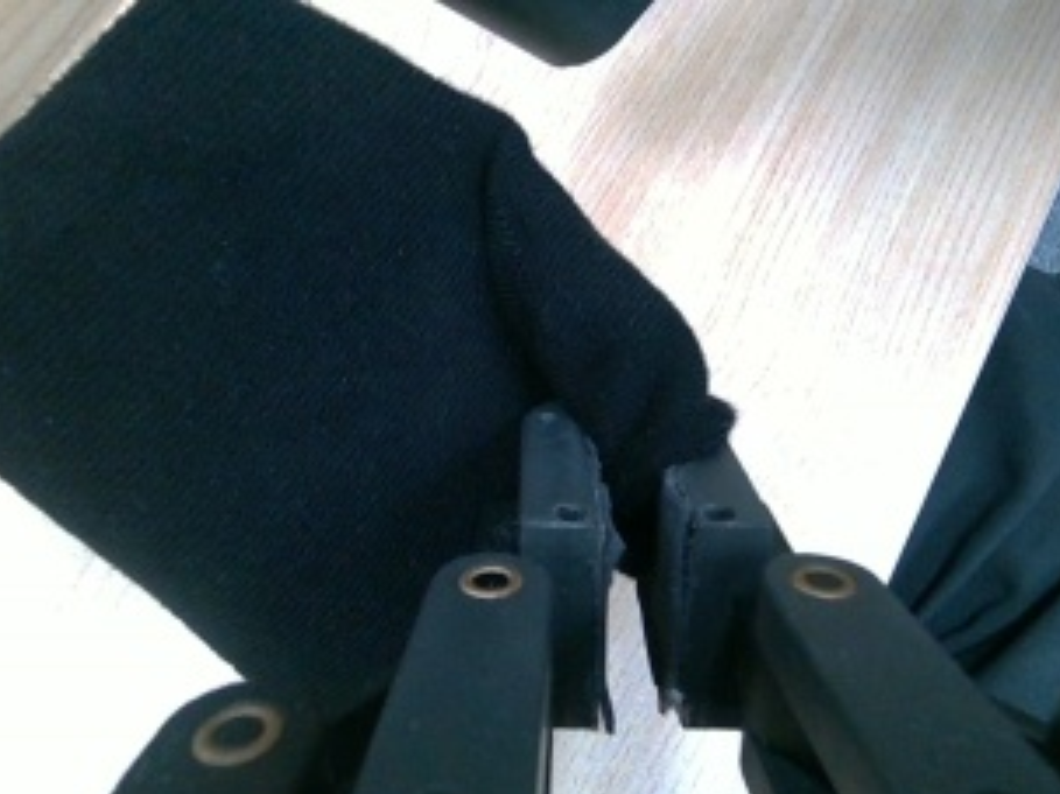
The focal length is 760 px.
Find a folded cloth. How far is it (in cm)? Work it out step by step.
Pixel: (250, 334)
Edges: (124, 571), (493, 109)
Size in pixels = √((493 − 124)² + (571 − 109)²) = 591 px
True size ≈ 6.8 cm
Depth = focal length × true size ÷ size in pixels = 760 × 6.8 ÷ 591 = 8.7 cm
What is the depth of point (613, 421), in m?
0.091
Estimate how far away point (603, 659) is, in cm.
8.1
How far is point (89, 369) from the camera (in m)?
0.089
